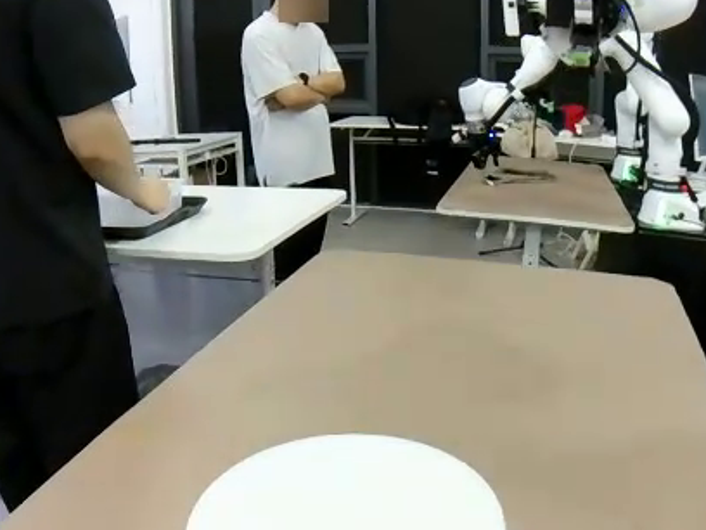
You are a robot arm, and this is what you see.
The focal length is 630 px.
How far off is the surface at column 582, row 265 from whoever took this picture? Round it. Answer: 332 centimetres
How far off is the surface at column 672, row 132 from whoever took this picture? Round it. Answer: 166 centimetres
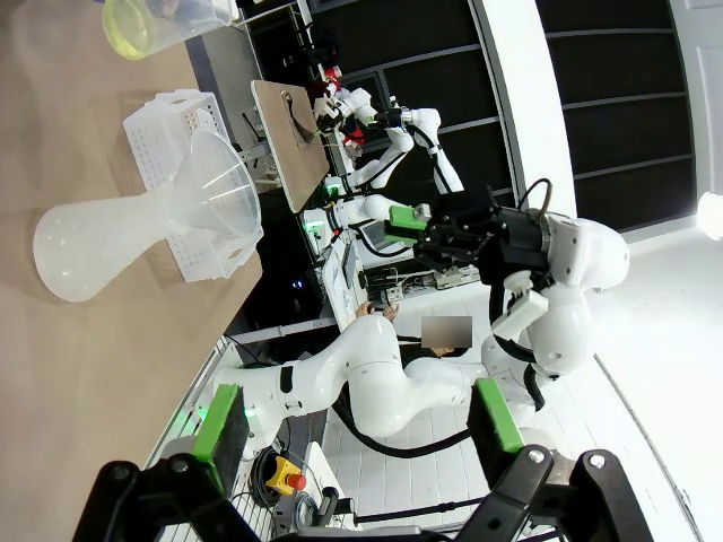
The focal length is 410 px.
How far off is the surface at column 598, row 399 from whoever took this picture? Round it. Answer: 281 centimetres
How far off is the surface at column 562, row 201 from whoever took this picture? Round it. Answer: 431 centimetres
